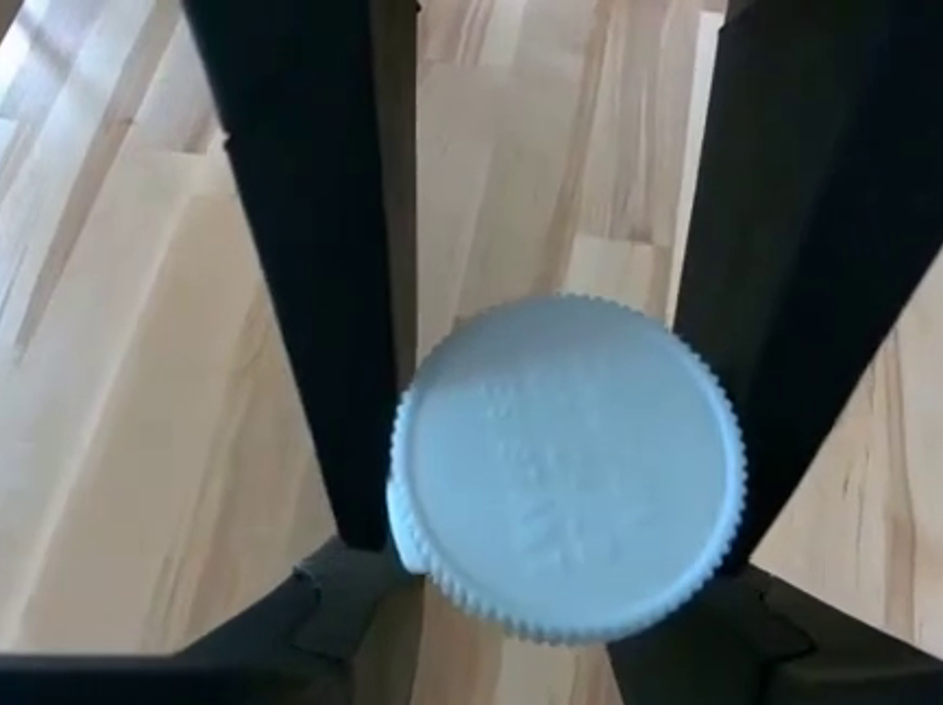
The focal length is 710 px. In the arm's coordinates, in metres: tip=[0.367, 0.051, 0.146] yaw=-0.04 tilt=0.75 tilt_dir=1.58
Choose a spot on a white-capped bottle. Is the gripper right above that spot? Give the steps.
White-capped bottle: pixel (567, 468)
Where the gripper would land: (521, 520)
Gap right in the image ≈ 0.002 m
Gap up in the image ≈ -0.007 m (measured in the arm's xy plane; from this camera angle, the point appears above the landing spot)
Image right, in the arm's axes = (cos(yaw), sin(yaw)) = (cos(-0.04), sin(-0.04)) = (0.999, -0.040)
Image up, in the arm's axes = (-sin(yaw), cos(yaw)) = (0.040, 0.999)
Move = gap right × image right + gap up × image up = 0.002 × (0.999, -0.040) + (-0.007) × (0.040, 0.999) = (0.002, -0.007) m
Target = tip + move = (0.367, 0.051) + (0.002, -0.007) = (0.369, 0.044) m
Distance to move = √(0.002² + (-0.007)²) = 0.007 m
Lined up (within 0.02 m)? 0.007 < 0.02, so yes
